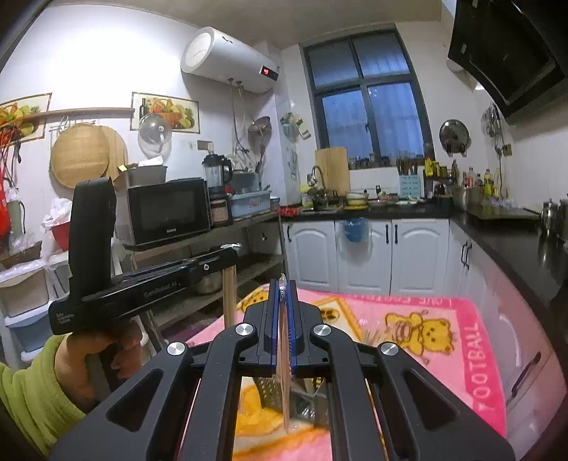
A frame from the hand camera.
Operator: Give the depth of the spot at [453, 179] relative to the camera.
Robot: ~133.1 centimetres
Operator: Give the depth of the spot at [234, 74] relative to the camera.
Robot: ~136.8 centimetres
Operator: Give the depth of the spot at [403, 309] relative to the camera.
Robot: ~55.9 centimetres
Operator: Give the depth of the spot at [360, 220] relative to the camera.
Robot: ~136.5 centimetres
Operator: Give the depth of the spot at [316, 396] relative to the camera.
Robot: ~24.1 centimetres
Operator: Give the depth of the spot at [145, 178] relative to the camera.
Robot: ~82.6 centimetres
